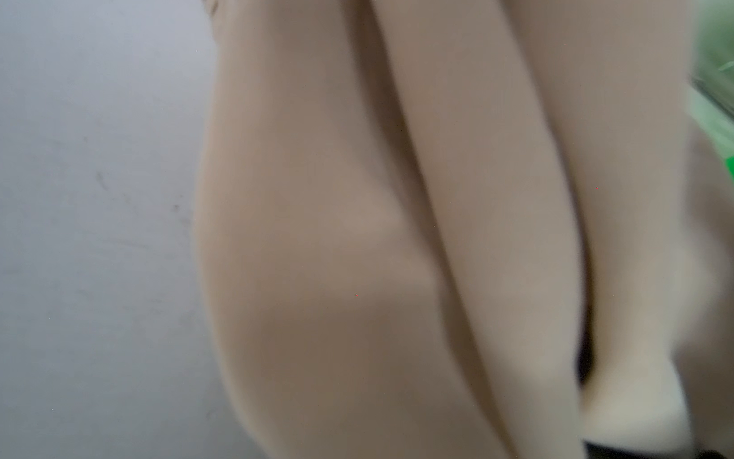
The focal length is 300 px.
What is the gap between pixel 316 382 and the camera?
6.2 centimetres

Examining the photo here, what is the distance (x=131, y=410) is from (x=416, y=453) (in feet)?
0.235

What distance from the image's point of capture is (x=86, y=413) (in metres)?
0.072

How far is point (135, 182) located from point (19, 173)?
2.3 cm

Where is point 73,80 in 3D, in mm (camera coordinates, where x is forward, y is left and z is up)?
(76, 76, 36)

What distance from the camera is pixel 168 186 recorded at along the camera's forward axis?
84 mm

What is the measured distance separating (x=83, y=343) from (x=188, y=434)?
0.034m

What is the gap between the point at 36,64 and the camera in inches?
2.87

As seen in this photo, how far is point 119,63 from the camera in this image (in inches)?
3.17

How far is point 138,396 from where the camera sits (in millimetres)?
77

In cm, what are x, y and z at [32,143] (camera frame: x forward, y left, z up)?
(7.1, 8.2, 2.0)

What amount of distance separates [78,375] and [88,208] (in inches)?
1.51

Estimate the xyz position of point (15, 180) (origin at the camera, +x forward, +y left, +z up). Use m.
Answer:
(0.070, 0.084, 0.011)

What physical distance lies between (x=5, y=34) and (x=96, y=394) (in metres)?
0.085

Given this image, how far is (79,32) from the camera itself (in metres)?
0.077

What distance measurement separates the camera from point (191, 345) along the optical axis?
3.27 inches

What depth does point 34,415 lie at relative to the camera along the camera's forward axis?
6.8cm
